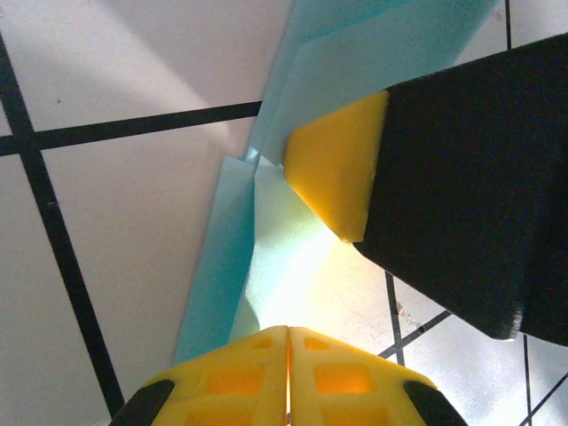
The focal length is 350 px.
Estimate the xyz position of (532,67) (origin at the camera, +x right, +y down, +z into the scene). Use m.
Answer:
(0.042, -0.025, 0.058)

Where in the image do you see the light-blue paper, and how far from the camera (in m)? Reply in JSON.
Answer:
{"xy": [266, 257], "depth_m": 0.108}

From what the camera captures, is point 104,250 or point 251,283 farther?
point 251,283

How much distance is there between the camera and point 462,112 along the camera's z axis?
64mm

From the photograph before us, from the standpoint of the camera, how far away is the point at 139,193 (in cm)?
8.8

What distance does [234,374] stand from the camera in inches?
2.80

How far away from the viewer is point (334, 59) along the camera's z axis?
0.115 m

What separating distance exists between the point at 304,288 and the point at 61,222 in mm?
72

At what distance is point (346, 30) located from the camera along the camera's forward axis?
11.6 cm

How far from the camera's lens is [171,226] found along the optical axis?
0.092 metres

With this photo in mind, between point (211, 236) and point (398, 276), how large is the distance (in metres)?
0.051

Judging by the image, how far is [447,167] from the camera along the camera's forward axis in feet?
0.218

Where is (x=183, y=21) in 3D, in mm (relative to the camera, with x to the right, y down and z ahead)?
(-25, -50, 89)

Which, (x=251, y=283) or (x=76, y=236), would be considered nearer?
(x=76, y=236)

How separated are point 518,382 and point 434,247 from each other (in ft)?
0.628

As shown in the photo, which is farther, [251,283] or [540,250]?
[251,283]

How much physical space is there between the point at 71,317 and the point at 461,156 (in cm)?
9.2

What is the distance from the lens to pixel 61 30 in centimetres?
7.6
